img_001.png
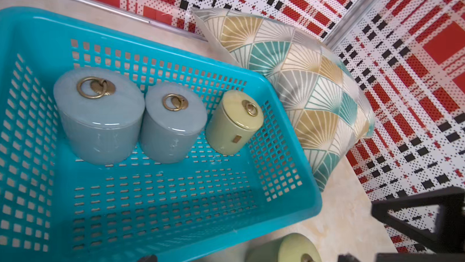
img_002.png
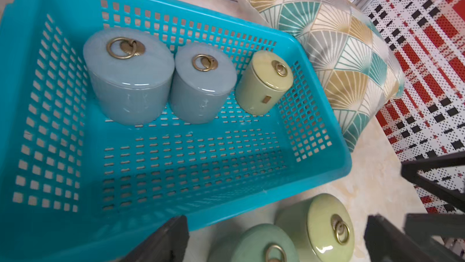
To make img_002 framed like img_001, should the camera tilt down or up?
up
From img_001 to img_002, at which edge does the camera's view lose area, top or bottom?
top
